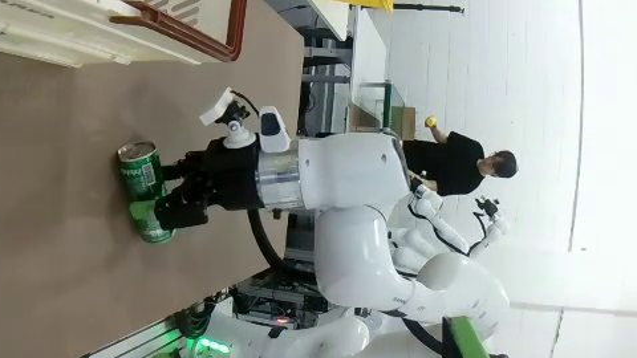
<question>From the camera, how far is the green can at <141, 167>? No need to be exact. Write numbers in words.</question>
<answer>fifty-eight centimetres</answer>
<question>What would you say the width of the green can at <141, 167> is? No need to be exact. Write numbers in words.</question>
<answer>five centimetres</answer>
